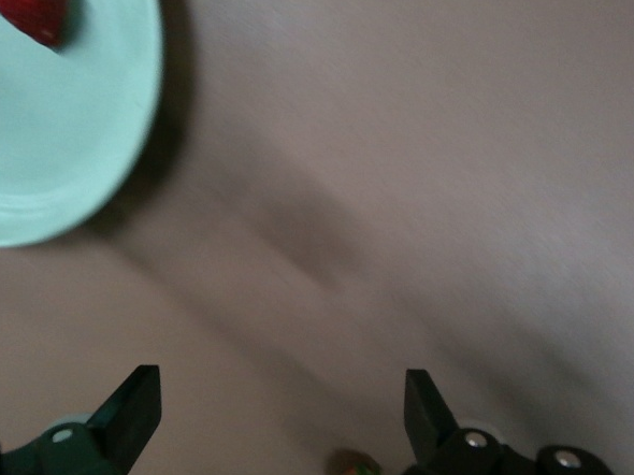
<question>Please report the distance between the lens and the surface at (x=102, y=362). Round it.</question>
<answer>approximately 0.25 meters</answer>
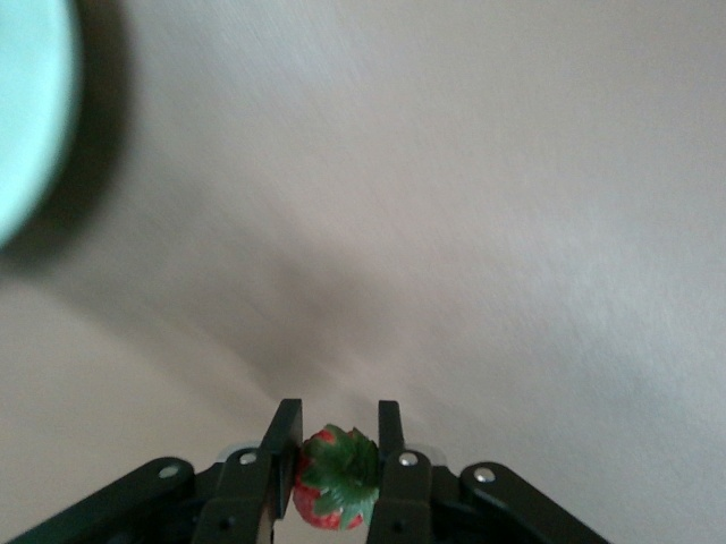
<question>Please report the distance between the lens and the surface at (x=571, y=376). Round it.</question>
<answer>approximately 0.19 meters</answer>
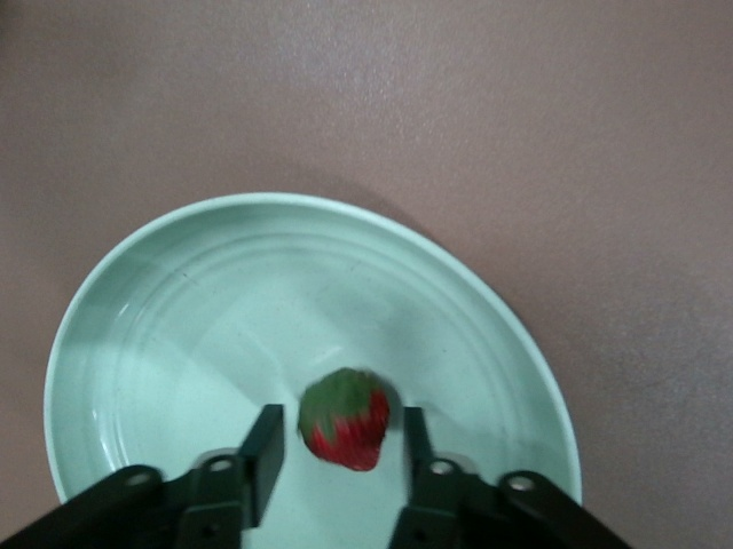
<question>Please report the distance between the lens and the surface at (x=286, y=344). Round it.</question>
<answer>approximately 0.17 meters</answer>
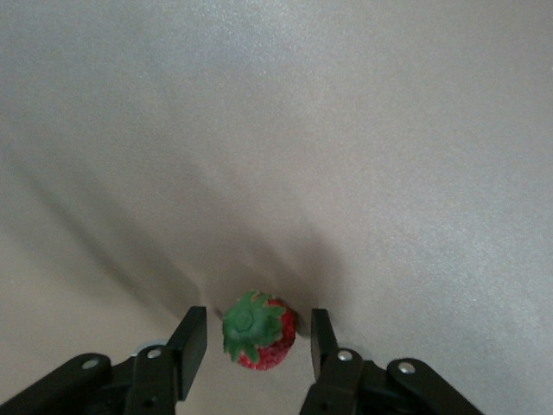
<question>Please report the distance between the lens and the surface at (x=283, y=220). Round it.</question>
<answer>approximately 0.15 meters</answer>
